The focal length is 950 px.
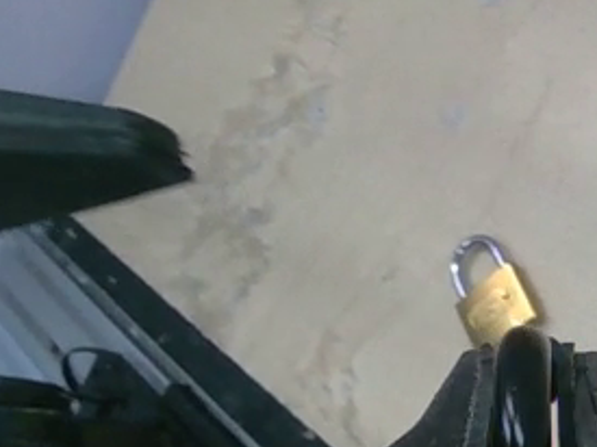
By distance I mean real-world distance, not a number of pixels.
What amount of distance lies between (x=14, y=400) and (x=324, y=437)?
0.489 feet

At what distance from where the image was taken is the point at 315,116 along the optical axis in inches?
22.59

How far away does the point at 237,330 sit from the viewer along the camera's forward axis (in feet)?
1.904

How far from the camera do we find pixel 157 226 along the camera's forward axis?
2.191 feet

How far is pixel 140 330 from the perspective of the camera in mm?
649

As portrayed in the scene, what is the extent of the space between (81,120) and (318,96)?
424 millimetres

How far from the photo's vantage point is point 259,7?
644mm

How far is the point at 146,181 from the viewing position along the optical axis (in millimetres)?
168

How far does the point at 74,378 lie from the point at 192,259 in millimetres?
119

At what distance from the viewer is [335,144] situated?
555 mm

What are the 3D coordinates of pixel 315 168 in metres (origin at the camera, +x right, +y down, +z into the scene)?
(0.012, -0.032, 0.563)

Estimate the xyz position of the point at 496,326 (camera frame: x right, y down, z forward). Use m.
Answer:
(0.089, 0.047, 0.426)

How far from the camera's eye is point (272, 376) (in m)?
0.549

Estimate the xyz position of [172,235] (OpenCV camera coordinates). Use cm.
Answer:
(-7.7, 0.7, 65.4)

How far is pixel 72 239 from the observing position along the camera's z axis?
2.452 feet

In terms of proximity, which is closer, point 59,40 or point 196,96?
point 196,96

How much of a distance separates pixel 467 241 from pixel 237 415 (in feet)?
0.593

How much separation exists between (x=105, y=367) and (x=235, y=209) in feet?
0.444

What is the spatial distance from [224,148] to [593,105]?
10.88 inches

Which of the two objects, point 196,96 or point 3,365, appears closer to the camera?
point 196,96
